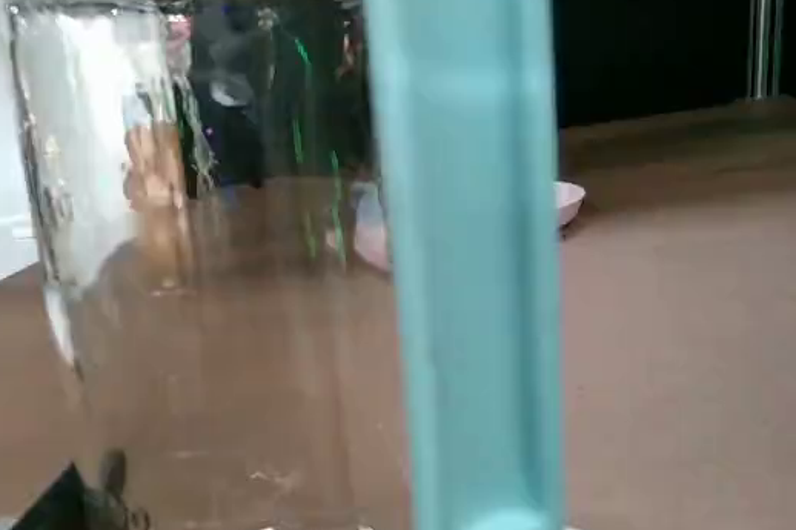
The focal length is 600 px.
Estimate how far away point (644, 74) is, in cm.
114.8
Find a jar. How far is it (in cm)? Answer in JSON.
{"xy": [185, 23], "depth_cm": 8.7}
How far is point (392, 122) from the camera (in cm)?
7.8
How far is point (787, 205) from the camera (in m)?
0.434
